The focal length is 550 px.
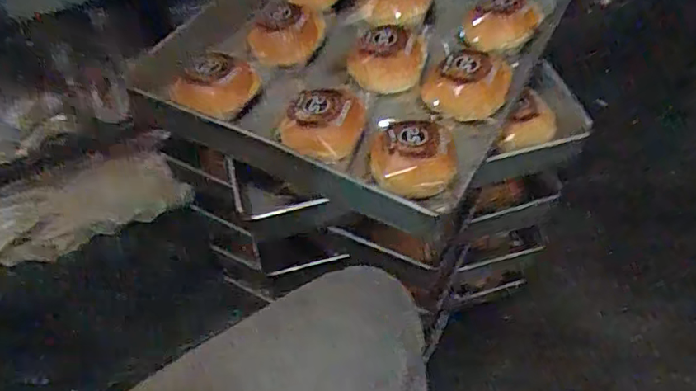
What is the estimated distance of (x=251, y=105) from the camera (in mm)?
641

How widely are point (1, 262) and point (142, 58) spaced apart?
71.8 cm

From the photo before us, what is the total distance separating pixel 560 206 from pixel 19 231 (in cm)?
104.1

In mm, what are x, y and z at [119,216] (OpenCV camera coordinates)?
(-463, 43, 1111)

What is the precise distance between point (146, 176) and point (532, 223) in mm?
729

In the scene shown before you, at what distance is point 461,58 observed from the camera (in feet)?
2.038

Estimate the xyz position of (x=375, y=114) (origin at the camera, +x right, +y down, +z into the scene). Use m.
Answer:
(0.032, -0.094, 0.633)

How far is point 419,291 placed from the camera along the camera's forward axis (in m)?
0.680

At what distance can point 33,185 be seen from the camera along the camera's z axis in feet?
3.588

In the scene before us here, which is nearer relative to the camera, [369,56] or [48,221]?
[369,56]

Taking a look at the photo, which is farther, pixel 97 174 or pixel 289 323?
pixel 97 174

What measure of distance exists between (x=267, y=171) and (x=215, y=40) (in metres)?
0.200

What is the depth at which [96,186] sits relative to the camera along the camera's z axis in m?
1.090

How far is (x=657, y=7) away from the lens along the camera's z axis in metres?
1.039

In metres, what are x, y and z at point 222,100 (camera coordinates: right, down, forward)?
(-0.149, -0.112, 0.648)

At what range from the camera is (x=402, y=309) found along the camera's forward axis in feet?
1.607

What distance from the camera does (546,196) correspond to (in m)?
0.707

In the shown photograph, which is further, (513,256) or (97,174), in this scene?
(97,174)

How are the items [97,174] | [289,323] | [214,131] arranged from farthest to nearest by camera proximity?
[97,174]
[214,131]
[289,323]

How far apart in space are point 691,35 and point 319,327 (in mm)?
1028

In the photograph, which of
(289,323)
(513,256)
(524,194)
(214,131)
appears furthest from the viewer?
(513,256)

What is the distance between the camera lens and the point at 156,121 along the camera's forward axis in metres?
0.684

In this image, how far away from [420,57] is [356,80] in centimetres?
8.1
